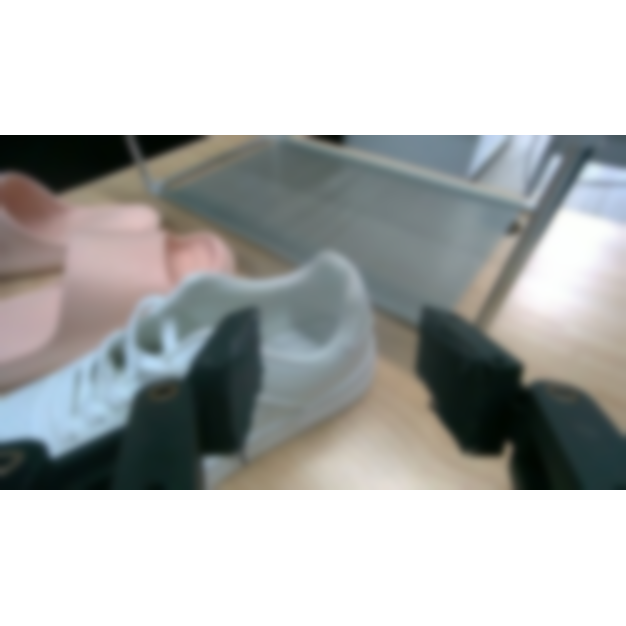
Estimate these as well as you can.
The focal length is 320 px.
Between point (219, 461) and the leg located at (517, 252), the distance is 22.1cm.
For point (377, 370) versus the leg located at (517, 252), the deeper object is point (377, 370).
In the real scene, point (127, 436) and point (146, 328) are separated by 14.6cm, point to point.
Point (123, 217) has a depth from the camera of 39.4cm.
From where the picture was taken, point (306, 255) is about 35.9cm away.
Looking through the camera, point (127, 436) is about 5.5cm away.
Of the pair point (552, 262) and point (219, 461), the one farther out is point (552, 262).
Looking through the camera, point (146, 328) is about 18.6cm away.
